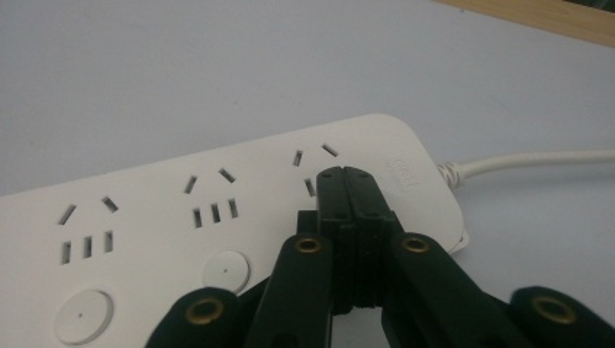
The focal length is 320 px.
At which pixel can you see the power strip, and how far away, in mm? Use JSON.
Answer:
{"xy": [218, 210], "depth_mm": 124}

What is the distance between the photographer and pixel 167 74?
193mm

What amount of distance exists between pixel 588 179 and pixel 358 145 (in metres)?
0.139

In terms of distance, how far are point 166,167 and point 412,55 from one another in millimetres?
180

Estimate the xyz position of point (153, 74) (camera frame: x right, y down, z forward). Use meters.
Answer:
(-0.095, -0.061, 0.193)

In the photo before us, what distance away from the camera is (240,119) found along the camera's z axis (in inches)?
7.02

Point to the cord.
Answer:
(522, 160)

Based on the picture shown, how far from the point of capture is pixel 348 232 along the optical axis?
7.5 centimetres

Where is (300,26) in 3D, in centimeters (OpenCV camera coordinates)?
(-0.4, -10.7, 22.9)

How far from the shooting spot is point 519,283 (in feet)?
0.466

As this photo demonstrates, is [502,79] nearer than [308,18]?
Yes

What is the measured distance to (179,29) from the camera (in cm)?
21.8

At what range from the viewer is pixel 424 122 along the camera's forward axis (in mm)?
188

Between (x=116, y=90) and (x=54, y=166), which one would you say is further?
(x=116, y=90)

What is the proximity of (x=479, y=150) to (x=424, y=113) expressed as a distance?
3.8cm

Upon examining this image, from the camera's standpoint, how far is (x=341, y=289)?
0.078 meters

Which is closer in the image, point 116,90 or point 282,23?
point 116,90

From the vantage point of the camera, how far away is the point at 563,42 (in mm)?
241

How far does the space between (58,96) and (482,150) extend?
244 millimetres
